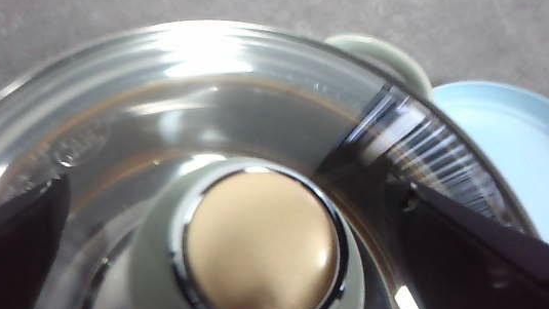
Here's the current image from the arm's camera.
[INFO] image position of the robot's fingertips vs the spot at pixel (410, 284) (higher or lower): higher
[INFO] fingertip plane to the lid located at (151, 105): 8 centimeters
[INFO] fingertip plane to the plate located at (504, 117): 23 centimeters
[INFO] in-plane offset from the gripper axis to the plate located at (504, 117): 22 centimeters to the right, 8 centimeters down
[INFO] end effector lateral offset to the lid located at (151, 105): 4 centimeters to the left
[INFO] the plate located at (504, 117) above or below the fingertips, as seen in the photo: above
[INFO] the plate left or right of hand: right
